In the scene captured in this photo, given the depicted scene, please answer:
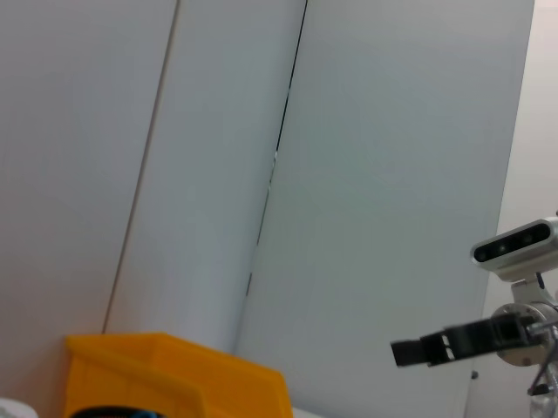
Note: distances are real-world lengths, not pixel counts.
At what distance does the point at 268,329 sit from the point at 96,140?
0.530m

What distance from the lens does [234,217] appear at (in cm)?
86.6

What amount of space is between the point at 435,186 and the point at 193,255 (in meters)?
0.416

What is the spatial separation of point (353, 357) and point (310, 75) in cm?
51.9

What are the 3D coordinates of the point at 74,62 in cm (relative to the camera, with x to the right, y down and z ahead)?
(-18.8, -14.1, 50.6)

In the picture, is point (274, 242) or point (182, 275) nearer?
point (182, 275)

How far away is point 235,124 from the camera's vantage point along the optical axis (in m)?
0.820

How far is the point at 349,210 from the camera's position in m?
0.934

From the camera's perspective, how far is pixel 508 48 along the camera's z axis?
877 millimetres

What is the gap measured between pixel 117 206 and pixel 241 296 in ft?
1.346

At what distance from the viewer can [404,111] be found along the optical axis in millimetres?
924

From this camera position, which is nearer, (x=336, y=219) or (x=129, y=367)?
(x=129, y=367)

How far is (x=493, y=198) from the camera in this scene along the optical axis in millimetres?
850

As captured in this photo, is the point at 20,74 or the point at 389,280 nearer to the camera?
the point at 20,74

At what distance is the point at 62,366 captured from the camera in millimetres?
549

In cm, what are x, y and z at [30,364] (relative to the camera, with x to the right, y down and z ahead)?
(-23.1, 14.7, 51.2)

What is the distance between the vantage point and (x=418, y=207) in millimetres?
889

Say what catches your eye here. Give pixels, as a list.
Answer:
- trash can [173,375]
